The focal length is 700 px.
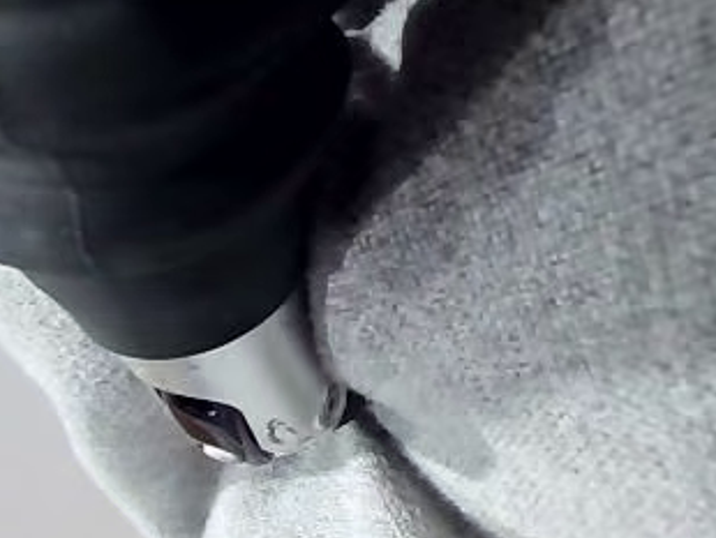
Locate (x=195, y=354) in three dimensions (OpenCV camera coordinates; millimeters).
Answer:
(-18, 9, 76)

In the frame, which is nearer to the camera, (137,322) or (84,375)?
(137,322)

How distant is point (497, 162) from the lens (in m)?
0.067

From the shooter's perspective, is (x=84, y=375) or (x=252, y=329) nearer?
(x=252, y=329)

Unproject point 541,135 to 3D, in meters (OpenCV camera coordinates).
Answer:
(0.017, -0.013, 0.066)

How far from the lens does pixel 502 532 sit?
0.268ft

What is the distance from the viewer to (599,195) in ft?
0.211

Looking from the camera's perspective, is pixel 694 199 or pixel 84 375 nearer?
pixel 694 199

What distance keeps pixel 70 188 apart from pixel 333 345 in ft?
0.109

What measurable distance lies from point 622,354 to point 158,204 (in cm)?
4.6

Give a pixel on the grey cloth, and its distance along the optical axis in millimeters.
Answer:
(691, 372), 64 millimeters

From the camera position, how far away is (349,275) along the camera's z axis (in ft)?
0.239

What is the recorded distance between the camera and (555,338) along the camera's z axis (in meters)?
0.068

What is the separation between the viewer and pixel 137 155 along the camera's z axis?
0.201ft

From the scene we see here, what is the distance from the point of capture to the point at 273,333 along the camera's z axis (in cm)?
7.7

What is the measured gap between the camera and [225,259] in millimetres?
67
